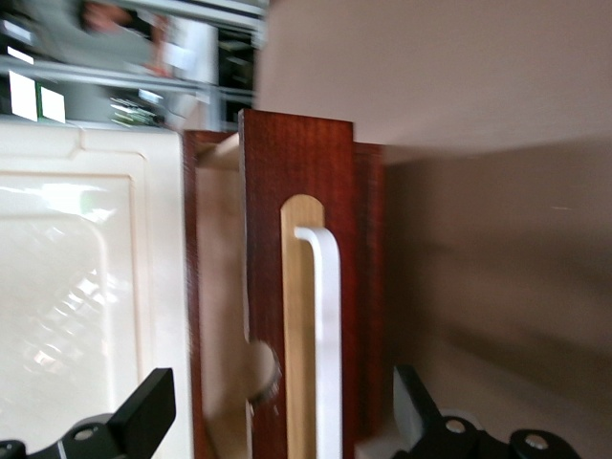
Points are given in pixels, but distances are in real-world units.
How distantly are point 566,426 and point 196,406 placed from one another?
11.46 inches

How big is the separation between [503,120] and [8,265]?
38.0 centimetres

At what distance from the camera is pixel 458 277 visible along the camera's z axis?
0.31 m

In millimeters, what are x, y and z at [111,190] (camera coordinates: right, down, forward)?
(-159, -36, 298)

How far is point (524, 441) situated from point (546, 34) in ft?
0.81

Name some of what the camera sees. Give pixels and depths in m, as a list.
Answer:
- handle (327, 345): 0.210 m

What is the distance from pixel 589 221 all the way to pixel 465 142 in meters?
0.11

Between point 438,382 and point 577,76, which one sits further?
point 438,382

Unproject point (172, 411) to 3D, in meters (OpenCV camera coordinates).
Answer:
(-0.054, 0.070, 0.145)

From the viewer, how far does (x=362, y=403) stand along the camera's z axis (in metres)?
0.42

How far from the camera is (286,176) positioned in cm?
22.7

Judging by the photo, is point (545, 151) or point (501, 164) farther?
point (501, 164)

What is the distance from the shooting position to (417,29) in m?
0.34

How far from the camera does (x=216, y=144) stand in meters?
0.33

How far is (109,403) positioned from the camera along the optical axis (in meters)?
0.31

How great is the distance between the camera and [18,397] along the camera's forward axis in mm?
288

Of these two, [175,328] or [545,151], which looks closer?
[545,151]

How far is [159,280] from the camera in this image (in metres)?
0.32
